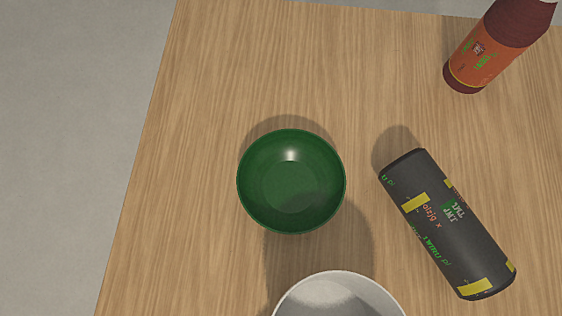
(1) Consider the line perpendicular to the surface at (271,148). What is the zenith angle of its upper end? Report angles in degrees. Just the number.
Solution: 44
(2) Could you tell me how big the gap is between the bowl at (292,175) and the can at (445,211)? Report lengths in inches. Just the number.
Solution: 1.3
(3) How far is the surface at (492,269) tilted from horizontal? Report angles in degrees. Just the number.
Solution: 5
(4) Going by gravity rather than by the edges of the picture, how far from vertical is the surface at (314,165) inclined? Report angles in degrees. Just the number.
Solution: 58
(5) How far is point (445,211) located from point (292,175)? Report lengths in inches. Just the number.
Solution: 5.7
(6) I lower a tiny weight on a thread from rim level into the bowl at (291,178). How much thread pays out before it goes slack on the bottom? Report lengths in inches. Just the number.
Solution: 1.1
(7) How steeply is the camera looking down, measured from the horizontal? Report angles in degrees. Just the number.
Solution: 70
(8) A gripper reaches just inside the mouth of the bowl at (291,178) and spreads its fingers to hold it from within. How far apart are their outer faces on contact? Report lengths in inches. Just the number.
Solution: 4.0
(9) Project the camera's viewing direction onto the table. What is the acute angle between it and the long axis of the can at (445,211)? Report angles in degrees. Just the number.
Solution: 32
